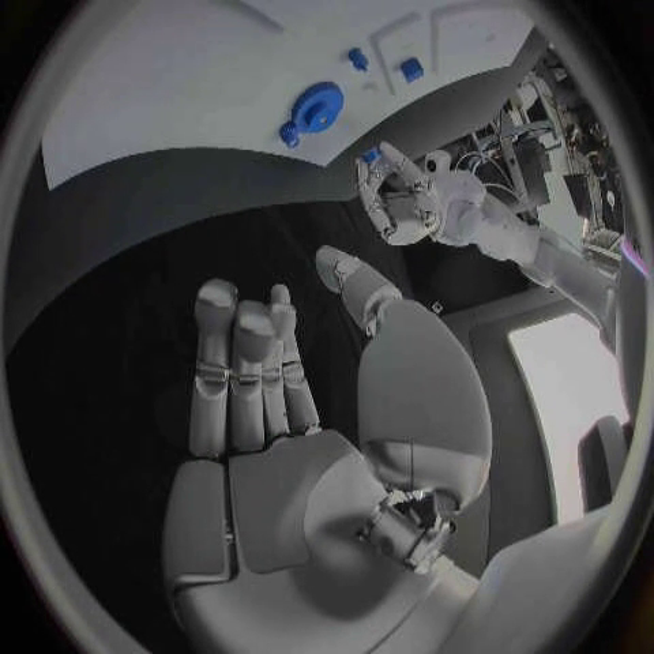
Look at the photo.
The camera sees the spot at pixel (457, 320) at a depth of two thousand two hundred fifty-six millimetres.
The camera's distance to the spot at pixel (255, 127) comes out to one hundred forty-two millimetres.
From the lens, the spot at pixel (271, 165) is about two hundred thirty-five millimetres away.
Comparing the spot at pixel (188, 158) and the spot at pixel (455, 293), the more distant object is the spot at pixel (455, 293).
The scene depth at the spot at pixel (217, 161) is one hundred sixty-two millimetres.
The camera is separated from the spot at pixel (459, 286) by two thousand one hundred eighty-seven millimetres.
